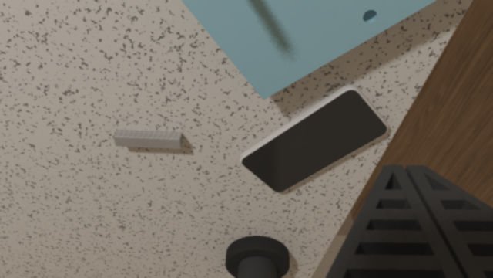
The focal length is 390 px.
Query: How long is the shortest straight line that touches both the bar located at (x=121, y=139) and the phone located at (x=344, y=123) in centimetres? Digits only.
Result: 7
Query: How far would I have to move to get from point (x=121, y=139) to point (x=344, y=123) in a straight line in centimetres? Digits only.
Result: 23
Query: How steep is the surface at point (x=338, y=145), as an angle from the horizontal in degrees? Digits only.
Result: 0
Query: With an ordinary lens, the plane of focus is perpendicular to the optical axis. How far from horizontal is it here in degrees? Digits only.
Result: 40
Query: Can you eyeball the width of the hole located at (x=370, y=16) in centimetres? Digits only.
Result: 1
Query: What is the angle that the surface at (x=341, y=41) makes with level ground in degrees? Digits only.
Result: 0
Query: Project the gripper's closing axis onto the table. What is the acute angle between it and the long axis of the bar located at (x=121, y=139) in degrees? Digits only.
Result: 1
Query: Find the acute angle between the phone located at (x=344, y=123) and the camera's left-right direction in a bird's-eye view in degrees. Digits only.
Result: 42
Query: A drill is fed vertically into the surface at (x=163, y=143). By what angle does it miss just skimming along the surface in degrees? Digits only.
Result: 88
